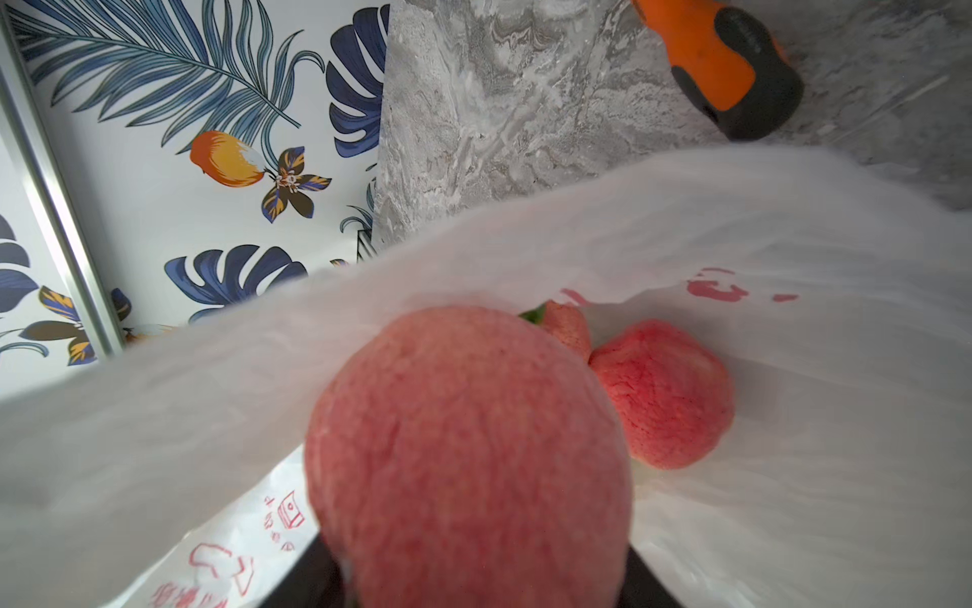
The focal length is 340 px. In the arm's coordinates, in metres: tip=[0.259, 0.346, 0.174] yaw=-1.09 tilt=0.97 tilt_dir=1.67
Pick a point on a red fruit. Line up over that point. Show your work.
Red fruit: at (662, 392)
Going straight down, the gripper lands at: (665, 390)
Gap right in the picture: about -0.002 m
Gap up in the picture: about -0.001 m
Picture right, in the arm's axes = (cos(yaw), sin(yaw)) = (cos(-1.09), sin(-1.09)) = (0.462, -0.887)
Picture up, in the arm's axes = (-sin(yaw), cos(yaw)) = (0.887, 0.462)
Move = gap right * picture right + gap up * picture up = -0.002 * (0.462, -0.887) + (-0.001) * (0.887, 0.462) = (-0.002, 0.001) m
Target = tip + move = (0.259, 0.346) + (-0.002, 0.001) = (0.257, 0.347) m
Length of the move = sqrt((-0.002)^2 + 0.001^2) = 0.002 m
Lined up to begin with (within 0.02 m)? 0.002 < 0.02, so yes
